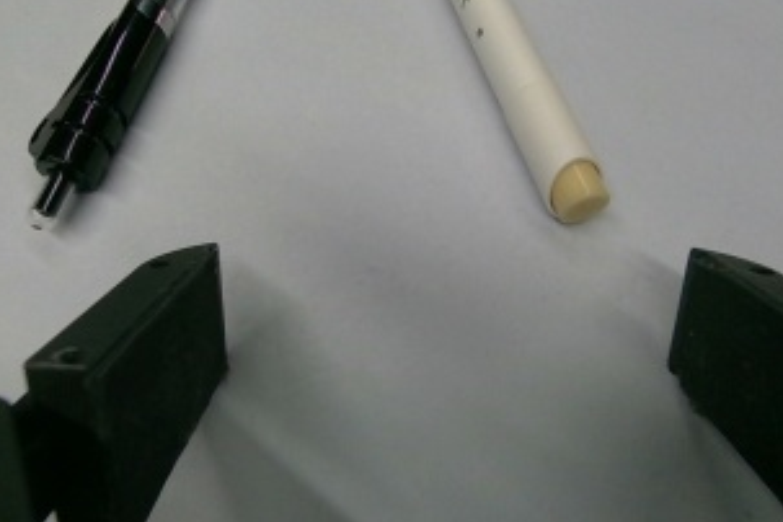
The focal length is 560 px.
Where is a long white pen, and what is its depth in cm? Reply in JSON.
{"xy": [562, 161], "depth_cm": 10.9}
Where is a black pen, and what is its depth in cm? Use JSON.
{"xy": [78, 135], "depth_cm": 11.5}
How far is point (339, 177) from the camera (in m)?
0.12
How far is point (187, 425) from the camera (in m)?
0.08
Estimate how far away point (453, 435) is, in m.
0.10
